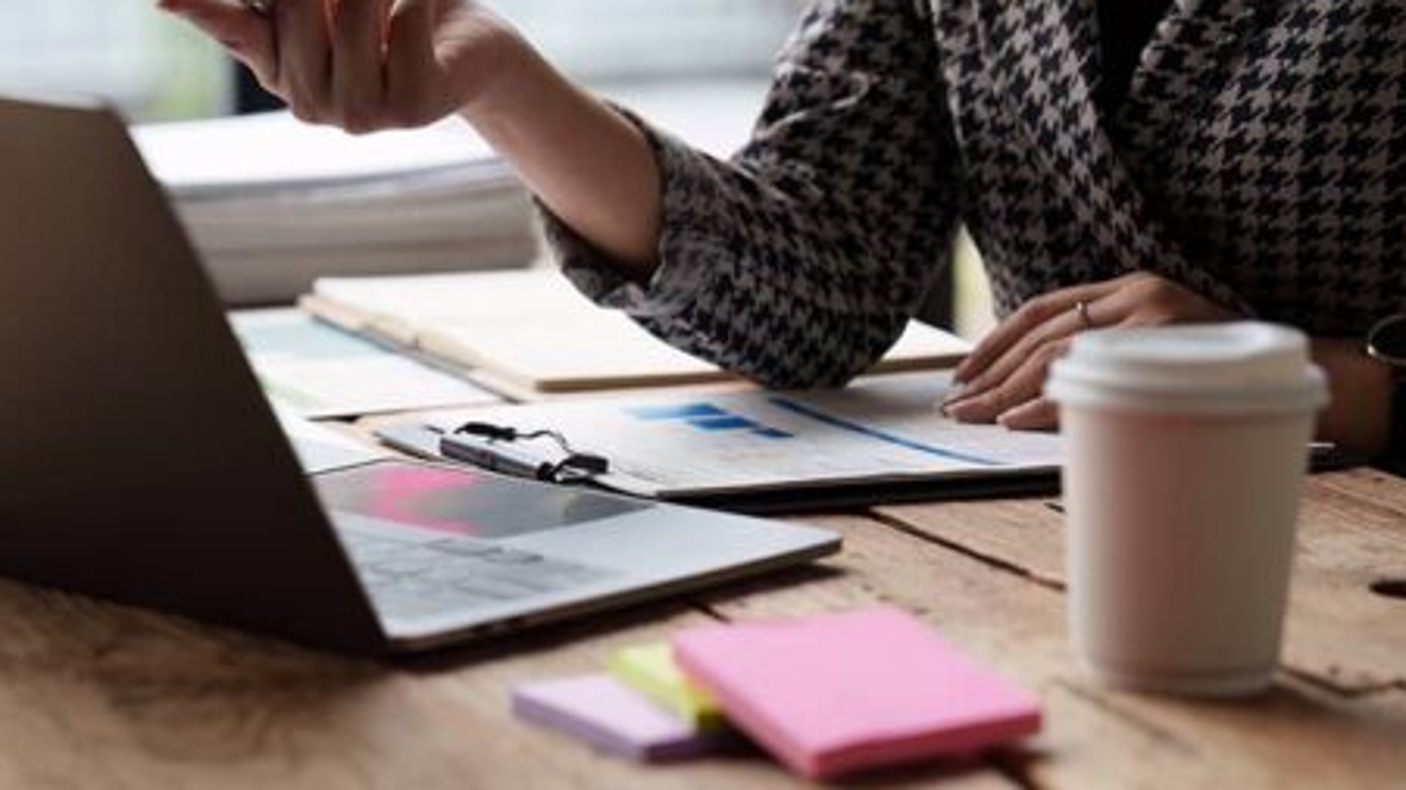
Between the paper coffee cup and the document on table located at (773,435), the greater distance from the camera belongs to the document on table.
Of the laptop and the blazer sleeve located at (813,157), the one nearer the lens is the laptop.
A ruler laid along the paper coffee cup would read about 0.10 m.
